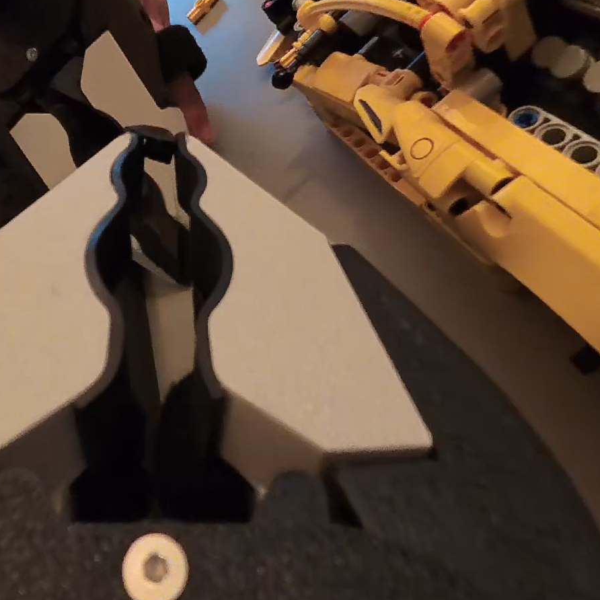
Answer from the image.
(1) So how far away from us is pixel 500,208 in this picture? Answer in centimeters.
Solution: 13.7 centimeters
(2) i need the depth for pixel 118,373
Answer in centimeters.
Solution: 7.3 centimeters
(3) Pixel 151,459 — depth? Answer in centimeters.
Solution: 19.3 centimeters
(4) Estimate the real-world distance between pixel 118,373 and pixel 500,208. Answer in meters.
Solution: 0.098 meters
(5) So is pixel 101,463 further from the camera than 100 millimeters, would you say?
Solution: yep
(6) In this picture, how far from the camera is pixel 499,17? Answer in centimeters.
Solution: 13.3 centimeters
